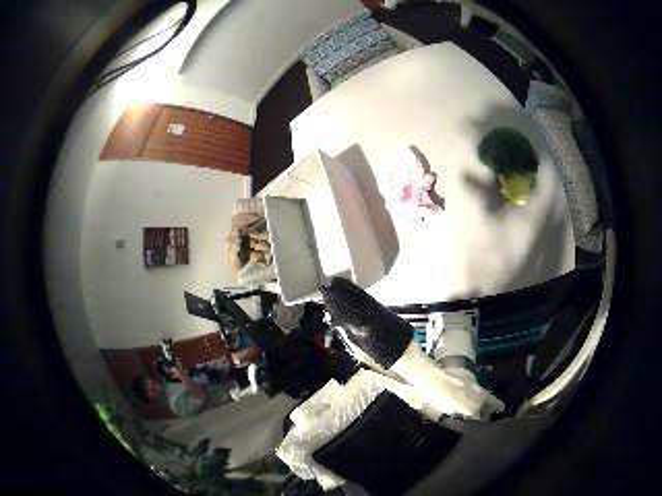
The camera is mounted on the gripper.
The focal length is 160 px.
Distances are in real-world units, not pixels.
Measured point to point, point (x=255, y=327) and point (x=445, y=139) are 122.3 centimetres apart.
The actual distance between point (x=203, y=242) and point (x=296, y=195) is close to 243.4 centimetres.
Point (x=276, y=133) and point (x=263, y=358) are 289.3 centimetres apart.
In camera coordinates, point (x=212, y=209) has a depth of 218.0 centimetres.
